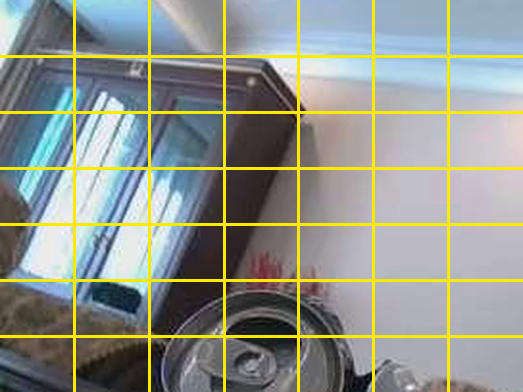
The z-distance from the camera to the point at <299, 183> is 3.6 m.
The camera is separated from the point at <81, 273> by 3.4 m.
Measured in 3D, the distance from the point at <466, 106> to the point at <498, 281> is 0.9 m.
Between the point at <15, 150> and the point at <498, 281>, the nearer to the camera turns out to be the point at <498, 281>.
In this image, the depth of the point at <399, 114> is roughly 3.5 m.
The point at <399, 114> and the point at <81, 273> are 1.6 m apart.
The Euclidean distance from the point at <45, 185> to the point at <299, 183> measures 1.2 m.
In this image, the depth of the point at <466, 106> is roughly 3.3 m.
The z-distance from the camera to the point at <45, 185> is 3.8 m.
